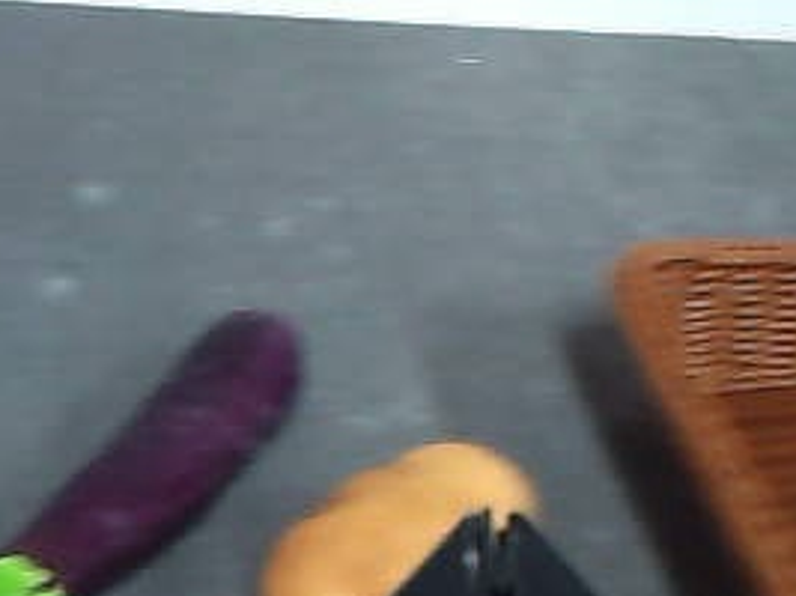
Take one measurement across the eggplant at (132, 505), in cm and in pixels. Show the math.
Actual size ≈ 3.4 cm
Endpoints: (90, 463), (168, 540)
Apparent size = √((168 - 90)² + (540 - 463)²) = 110 px
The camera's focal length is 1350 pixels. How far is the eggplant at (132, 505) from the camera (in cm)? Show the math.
Depth = focal length × actual size / apparent size = 1350 × 3.4 / 110 = 41.7 cm
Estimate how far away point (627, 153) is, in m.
0.729
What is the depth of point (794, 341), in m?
0.562
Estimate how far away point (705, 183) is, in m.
0.716
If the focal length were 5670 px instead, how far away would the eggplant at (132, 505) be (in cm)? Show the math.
Depth = focal length × actual size / apparent size = 5670 × 3.4 / 110 = 175.3 cm
